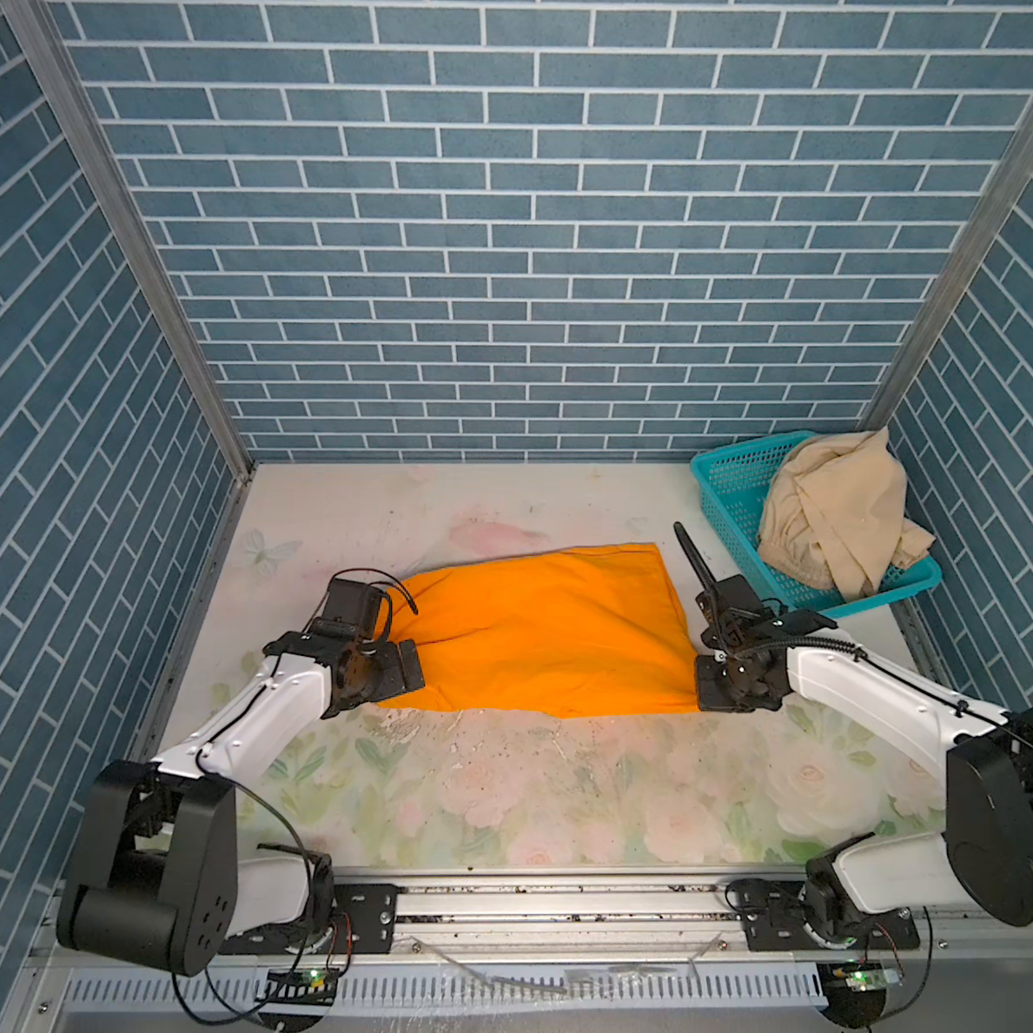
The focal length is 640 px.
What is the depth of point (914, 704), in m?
0.511
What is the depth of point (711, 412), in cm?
119.1
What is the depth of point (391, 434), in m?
1.243
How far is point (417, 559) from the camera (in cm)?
110.2
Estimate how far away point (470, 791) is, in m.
0.856
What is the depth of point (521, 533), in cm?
114.2
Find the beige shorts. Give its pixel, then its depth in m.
(835, 508), 1.023 m
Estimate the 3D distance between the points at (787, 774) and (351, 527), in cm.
79.9
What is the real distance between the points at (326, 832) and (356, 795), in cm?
5.6
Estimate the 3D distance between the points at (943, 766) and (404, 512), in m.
0.908
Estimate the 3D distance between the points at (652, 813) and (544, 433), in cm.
69.6
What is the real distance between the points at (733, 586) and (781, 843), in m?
0.356
